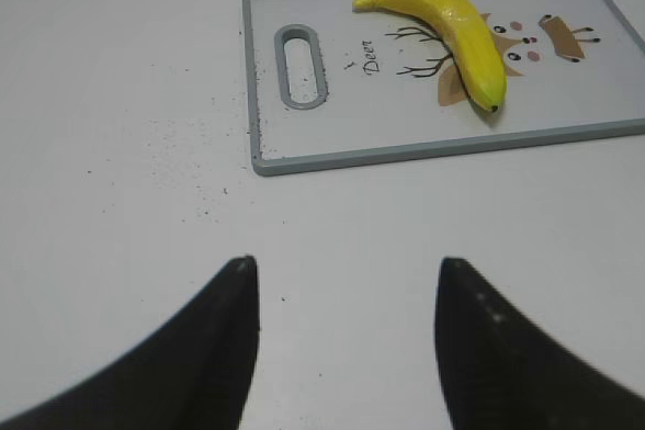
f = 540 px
* **fingertip aim correction toward the banana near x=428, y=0:** 0.08 meters to the right / 0.03 meters up
* **the cutting board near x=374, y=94 camera depth:** 0.46 meters
* **the cutting board lateral offset relative to the gripper:** 0.03 meters to the right
